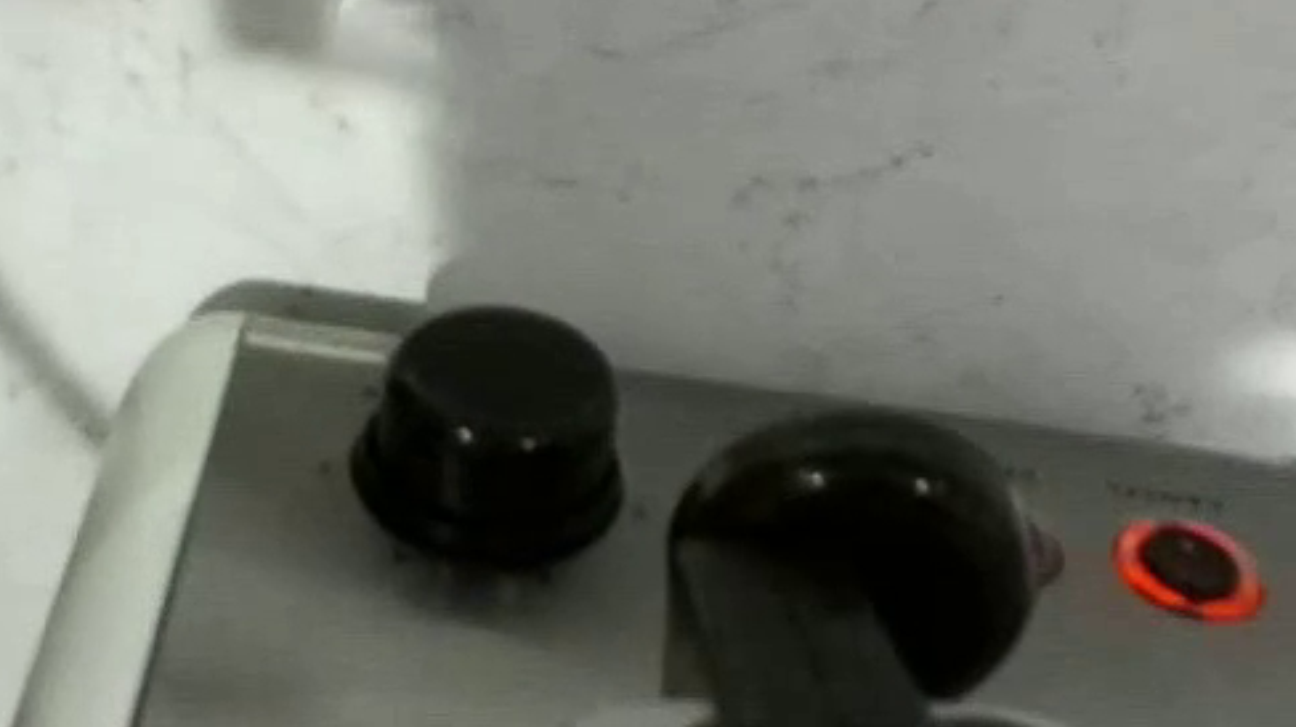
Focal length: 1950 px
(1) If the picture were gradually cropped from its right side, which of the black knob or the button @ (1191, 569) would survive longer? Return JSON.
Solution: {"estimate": "the black knob"}
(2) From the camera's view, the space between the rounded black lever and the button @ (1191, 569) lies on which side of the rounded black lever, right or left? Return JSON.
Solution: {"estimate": "right"}
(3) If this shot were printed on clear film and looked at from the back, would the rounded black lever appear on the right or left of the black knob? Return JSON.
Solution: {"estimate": "left"}
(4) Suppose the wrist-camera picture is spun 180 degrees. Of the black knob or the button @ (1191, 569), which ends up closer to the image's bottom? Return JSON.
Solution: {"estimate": "the black knob"}
